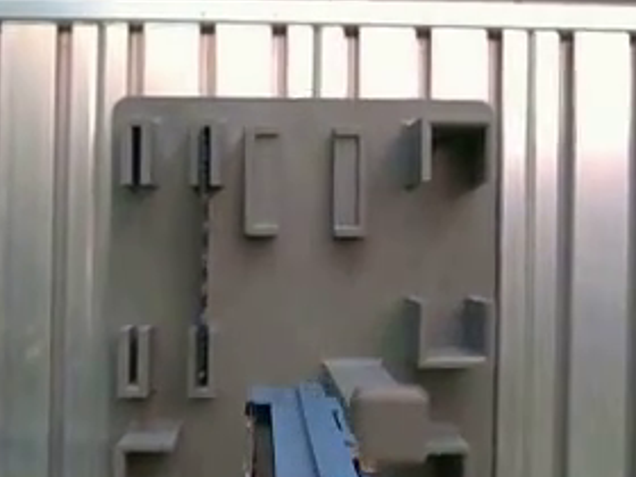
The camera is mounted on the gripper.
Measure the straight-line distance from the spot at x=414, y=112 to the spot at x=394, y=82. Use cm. 2.1 cm.
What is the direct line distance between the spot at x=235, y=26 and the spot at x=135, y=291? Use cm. 15.4 cm.
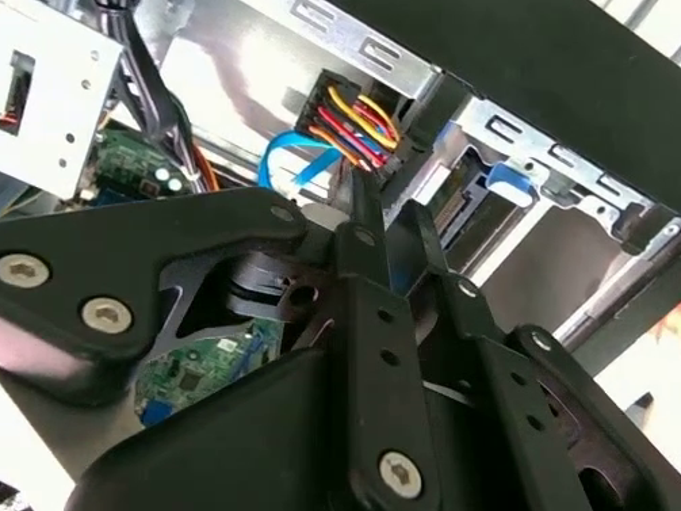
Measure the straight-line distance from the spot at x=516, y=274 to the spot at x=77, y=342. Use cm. 26.8 cm.
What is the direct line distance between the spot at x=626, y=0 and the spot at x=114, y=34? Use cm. 28.5 cm.
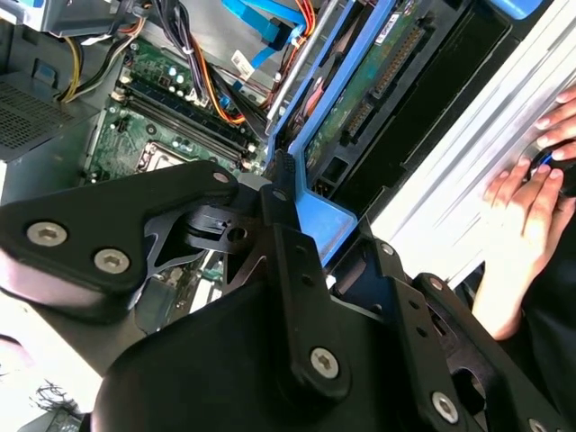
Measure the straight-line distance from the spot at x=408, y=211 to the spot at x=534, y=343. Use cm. 29.3 cm.
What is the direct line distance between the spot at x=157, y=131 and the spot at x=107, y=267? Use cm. 36.0 cm.
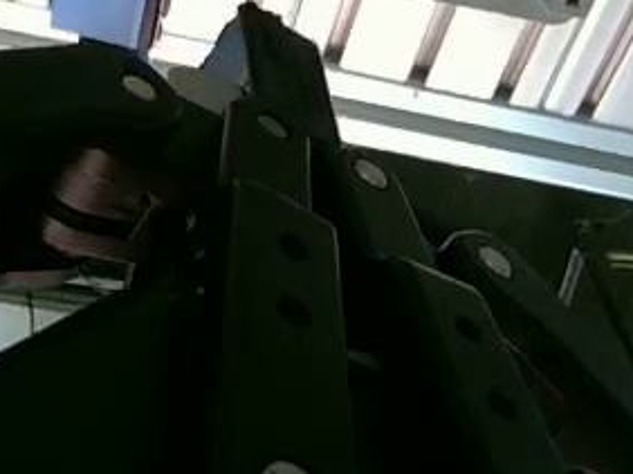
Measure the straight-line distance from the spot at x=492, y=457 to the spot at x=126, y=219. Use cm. 5.4 cm.
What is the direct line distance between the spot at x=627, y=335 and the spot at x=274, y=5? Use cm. 97.9 cm.
